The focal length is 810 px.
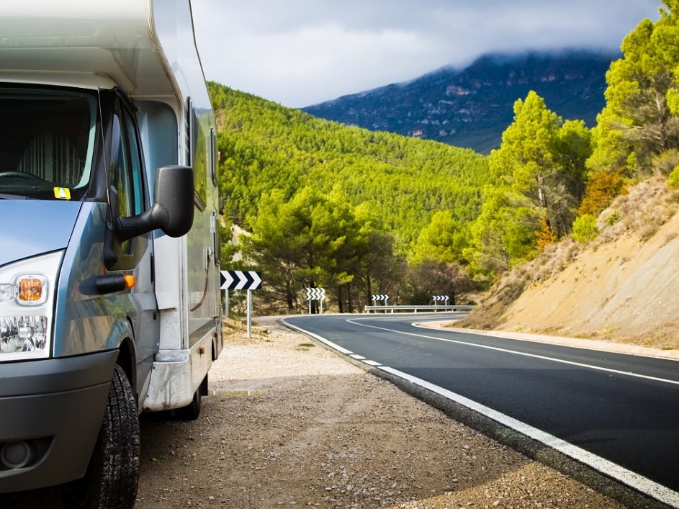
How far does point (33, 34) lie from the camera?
13.1 ft

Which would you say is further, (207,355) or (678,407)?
(678,407)

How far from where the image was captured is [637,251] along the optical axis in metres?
26.9

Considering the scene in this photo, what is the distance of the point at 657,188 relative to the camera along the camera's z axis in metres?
32.1

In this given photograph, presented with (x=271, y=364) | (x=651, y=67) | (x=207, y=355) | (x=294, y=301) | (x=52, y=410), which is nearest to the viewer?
(x=52, y=410)

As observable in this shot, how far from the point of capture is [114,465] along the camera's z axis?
12.5 feet

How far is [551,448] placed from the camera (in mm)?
5881

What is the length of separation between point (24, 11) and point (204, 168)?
2.85 m

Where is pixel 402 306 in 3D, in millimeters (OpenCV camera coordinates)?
(5286, 4311, 68198)

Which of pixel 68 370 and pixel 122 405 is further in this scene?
pixel 122 405

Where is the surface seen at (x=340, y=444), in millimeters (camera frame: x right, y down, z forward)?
(5, 1449, 6279)

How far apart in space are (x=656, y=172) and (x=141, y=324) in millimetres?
32237

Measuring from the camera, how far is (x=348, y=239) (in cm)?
6794

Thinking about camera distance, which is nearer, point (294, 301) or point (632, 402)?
point (632, 402)

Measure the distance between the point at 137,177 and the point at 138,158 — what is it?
17 centimetres

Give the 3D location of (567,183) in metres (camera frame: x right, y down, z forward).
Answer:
(13.23, -4.11, 47.21)

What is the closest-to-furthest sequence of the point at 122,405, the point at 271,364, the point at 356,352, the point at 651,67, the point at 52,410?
the point at 52,410 < the point at 122,405 < the point at 271,364 < the point at 356,352 < the point at 651,67

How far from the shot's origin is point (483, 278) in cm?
6947

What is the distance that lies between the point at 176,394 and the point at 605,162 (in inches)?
1721

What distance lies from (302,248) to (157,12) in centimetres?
6108

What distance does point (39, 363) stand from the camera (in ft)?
10.7

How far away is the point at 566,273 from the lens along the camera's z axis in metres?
31.4

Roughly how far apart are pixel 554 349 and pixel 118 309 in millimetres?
14531
